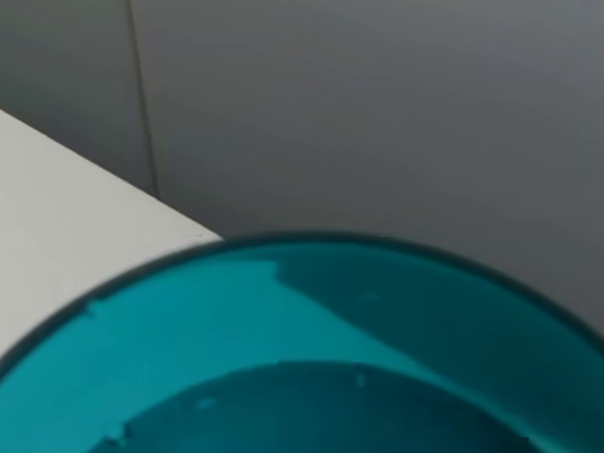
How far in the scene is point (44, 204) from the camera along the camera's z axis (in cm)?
37.5

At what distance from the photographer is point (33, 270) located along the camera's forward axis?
0.35m

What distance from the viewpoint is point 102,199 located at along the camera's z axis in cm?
37.6

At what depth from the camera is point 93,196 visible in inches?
14.82

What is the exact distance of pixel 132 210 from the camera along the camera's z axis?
37.1cm

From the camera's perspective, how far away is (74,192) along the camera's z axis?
0.38 metres

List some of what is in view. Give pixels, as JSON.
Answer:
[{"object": "teal cup", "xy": [309, 419]}]

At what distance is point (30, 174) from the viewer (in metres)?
0.39

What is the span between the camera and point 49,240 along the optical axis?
0.36m
